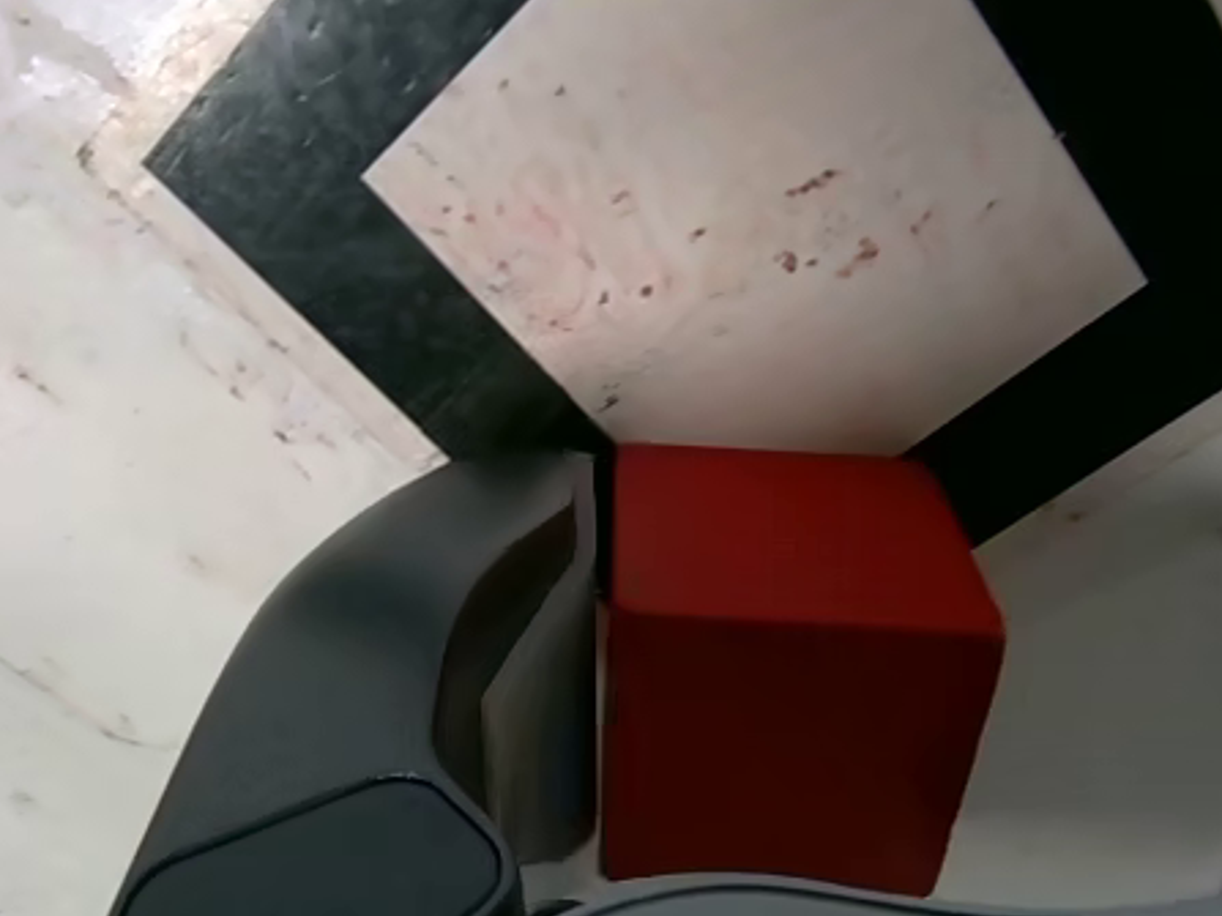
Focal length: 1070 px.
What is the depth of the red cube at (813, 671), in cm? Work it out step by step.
Actual size ~ 4.0 cm
Endpoints: (605, 660), (996, 682)
Size in pixels = sqrt((996 - 605)**2 + (682 - 660)**2) = 392 px
Depth = focal length * actual size / size in pixels = 1070 * 4.0 / 392 = 10.9 cm
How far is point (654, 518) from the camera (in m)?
0.12
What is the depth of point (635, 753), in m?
0.12
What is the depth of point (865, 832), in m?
0.12
